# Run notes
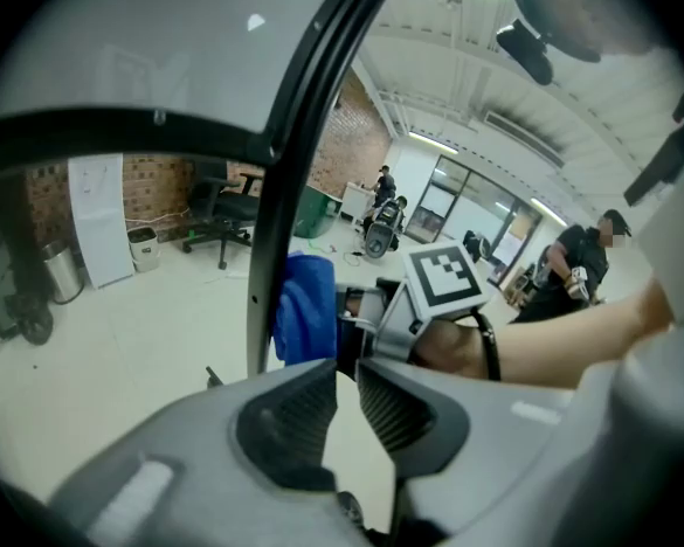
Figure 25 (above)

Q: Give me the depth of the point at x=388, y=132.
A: 361 cm
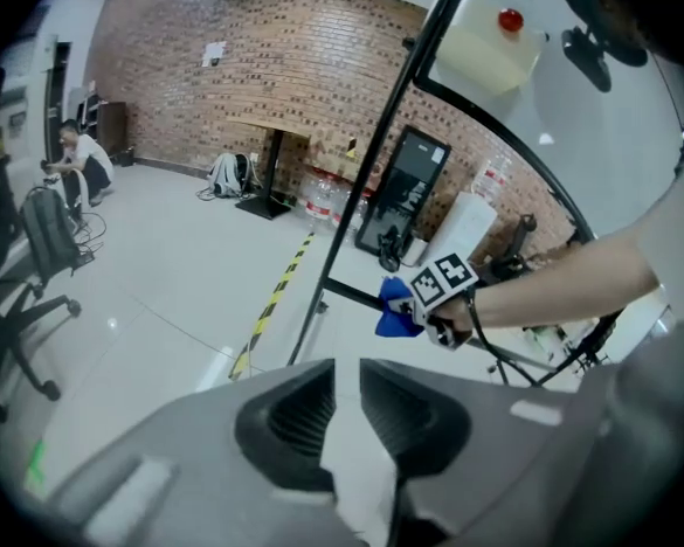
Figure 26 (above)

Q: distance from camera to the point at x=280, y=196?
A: 169 cm
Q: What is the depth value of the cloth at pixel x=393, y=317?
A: 38 cm
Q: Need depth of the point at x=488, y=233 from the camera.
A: 160 cm
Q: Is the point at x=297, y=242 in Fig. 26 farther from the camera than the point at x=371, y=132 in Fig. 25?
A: no
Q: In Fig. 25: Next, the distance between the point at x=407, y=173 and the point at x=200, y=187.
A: 474 cm
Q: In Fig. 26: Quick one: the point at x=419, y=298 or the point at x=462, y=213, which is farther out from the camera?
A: the point at x=462, y=213
